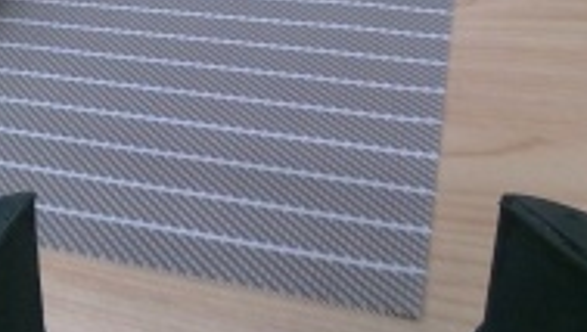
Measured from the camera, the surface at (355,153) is 0.19 m away.
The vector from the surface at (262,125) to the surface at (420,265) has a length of 0.06 m.
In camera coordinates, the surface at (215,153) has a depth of 0.19 m.
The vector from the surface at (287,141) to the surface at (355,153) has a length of 0.02 m.
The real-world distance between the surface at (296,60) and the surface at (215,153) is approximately 0.05 m.
